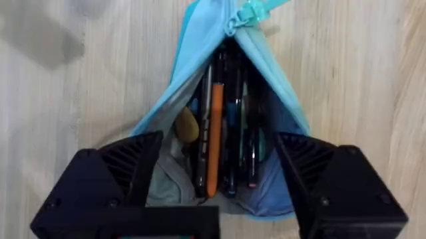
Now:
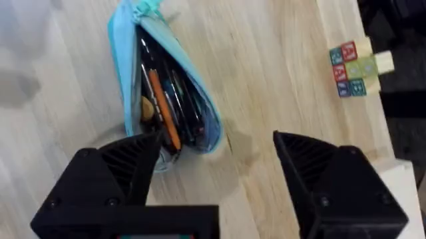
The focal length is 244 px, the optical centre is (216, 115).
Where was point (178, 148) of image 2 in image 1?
[211, 194]
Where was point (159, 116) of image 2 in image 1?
[203, 145]
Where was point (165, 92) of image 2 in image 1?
[224, 118]
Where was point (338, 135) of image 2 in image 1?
out of view
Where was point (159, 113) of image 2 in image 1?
[205, 141]
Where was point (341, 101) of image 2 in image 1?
out of view
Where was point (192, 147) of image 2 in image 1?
[228, 198]
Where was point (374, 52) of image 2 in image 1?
out of view
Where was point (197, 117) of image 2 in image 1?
[253, 166]
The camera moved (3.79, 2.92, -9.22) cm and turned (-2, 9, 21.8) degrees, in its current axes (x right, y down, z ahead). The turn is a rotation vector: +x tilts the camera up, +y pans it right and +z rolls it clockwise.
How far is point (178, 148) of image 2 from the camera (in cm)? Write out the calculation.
Match in image 1: (211, 194)
Lens distortion: small
With the camera's turn undone = (211, 194) rotated by (2, -9, -21.8) degrees = (202, 189)
Shift in y = 189 − 148 = 41 px
Pixels from centre = 189 − 115 = 74 px
Depth = (focal length × move down − pixels from centre × move ahead) ÷ shift = (244 × 2.92 − 74 × (-9.22)) ÷ 41 = (712.48 − (-682.28)) ÷ 41 = 1394.76 ÷ 41 = 34.0 cm
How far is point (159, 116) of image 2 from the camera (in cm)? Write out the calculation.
Match in image 1: (203, 145)
Lens distortion: small
With the camera's turn undone = (203, 145) rotated by (2, -9, -21.8) degrees = (176, 147)
Shift in y = 147 − 116 = 31 px
Pixels from centre = 147 − 115 = 32 px
Depth = (focal length × move down − pixels from centre × move ahead) ÷ shift = (244 × 2.92 − 32 × (-9.22)) ÷ 31 = (712.48 − (-295.04)) ÷ 31 = 1007.52 ÷ 31 = 32.5 cm
